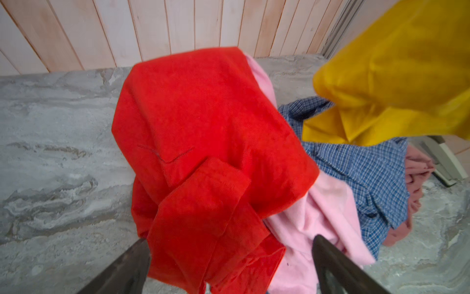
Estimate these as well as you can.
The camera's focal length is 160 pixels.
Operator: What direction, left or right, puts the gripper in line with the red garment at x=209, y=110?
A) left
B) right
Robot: A
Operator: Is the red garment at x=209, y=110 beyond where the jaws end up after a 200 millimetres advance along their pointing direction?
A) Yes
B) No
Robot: B
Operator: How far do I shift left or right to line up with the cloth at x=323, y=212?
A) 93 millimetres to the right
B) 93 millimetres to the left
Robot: A
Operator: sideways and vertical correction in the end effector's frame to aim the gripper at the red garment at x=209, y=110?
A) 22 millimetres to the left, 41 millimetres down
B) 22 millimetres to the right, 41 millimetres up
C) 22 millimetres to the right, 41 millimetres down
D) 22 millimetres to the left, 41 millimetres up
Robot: D
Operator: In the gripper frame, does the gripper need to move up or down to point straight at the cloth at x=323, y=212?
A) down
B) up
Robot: A
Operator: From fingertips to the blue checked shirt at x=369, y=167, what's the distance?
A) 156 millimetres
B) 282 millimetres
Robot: B
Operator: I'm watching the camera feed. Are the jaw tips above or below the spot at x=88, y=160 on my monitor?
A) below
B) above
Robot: A
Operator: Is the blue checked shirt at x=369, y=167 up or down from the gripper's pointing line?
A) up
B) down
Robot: B
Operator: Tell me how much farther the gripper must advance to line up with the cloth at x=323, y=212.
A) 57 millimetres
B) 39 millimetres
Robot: A
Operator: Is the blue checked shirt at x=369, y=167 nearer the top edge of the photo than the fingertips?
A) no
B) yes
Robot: B
